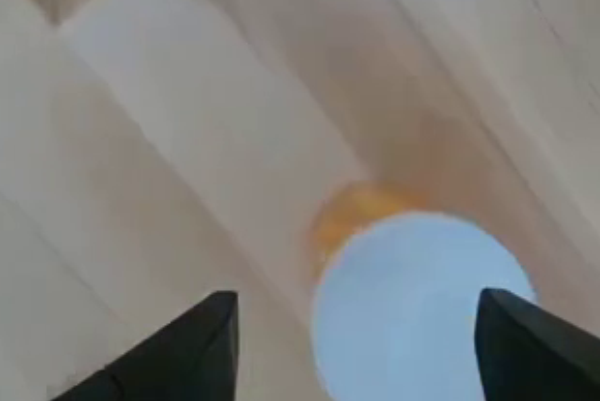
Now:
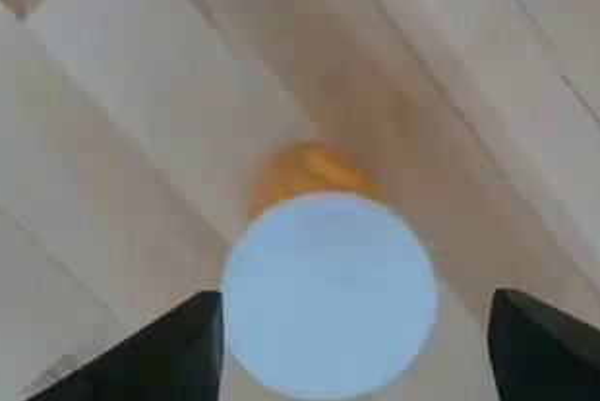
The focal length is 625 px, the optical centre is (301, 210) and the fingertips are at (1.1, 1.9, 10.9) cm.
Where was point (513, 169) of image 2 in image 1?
[545, 194]
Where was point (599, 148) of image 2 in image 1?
out of view
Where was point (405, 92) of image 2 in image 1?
[437, 113]
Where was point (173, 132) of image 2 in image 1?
[202, 148]
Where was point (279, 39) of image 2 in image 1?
[314, 57]
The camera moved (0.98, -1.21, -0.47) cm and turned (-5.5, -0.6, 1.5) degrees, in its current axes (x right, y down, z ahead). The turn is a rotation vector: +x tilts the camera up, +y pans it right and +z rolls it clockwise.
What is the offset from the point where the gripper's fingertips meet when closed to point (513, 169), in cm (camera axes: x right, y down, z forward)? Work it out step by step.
Match in image 1: (545, 194)
Lens distortion: small
With the camera's turn undone = (545, 194) rotated by (5.5, 0.6, -1.5) degrees = (553, 127)
Disparity in y = 127 − 169 = -42 px
Pixels from centre = 127 − 210 = -83 px
Depth = (focal length × move down − pixels from centre × move ahead) ÷ disparity = (625 × (-1.21) − (-83) × (-0.47)) ÷ (-42) = (-756.25 − 39.01) ÷ (-42) = -795.26 ÷ (-42) = 18.9 cm
Right of the camera = (x − centre x) × depth ÷ focal length = (513 − 301) × 18.9 ÷ 625 = 6.4 cm
Down from the camera = (y − centre y) × depth ÷ focal length = (169 − 210) × 18.9 ÷ 625 = -1.2 cm
Offset = (right, down, depth) − fingertips = (6.4, -1.2, 18.9) − (1.1, 1.9, 10.9) = (5.3, -3.1, 8.0) cm
If I closed now, would that point be between the fingertips? no
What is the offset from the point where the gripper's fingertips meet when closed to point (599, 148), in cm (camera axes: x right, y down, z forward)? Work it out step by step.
Match in image 1: out of view, so can't triangulate
Estimated depth ≈ 18.6 cm
Right of the camera = (x − centre x) × depth ÷ focal length = (599 − 301) × 18.6 ÷ 625 = 8.9 cm
Down from the camera = (y − centre y) × depth ÷ focal length = (148 − 210) × 18.6 ÷ 625 = -1.8 cm
Offset = (right, down, depth) − fingertips = (8.9, -1.8, 18.6) − (1.1, 1.9, 10.9) = (7.8, -3.7, 7.7) cm
If I closed now, would that point be between the fingertips? no
